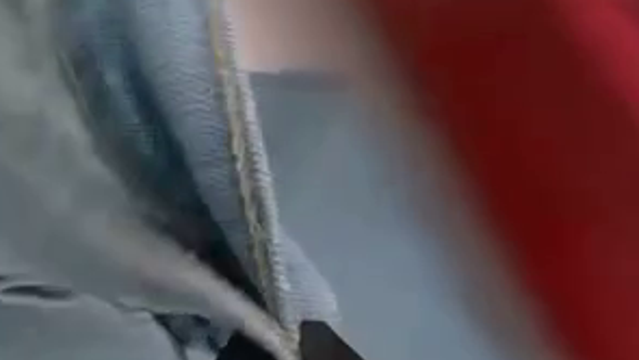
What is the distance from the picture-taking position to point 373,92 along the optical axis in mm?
495

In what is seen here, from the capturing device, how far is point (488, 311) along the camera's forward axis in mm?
454

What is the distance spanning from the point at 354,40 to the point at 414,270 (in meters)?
0.167

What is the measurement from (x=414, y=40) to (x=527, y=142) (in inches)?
4.16

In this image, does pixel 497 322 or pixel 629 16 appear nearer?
pixel 629 16

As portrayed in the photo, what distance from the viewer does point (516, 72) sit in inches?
13.54

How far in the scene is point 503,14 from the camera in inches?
13.10

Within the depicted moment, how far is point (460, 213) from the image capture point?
1.542 feet

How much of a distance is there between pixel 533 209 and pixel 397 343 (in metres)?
0.116

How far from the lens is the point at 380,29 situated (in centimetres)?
47.4

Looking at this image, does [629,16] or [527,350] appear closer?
[629,16]

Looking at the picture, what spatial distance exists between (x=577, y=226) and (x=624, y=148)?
0.229 feet

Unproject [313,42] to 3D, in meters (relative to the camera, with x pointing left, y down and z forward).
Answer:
(0.007, -0.095, 0.504)

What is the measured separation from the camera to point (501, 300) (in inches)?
17.86

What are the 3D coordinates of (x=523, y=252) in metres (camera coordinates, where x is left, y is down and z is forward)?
(-0.113, 0.042, 0.414)

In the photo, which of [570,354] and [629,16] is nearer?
[629,16]

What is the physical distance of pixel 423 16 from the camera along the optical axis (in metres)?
0.410

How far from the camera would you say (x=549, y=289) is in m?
0.402

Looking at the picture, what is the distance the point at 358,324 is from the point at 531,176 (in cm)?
13.5

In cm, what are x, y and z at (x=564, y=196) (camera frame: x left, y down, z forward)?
(-11.3, 0.9, 35.0)

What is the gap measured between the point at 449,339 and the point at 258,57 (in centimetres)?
22.6
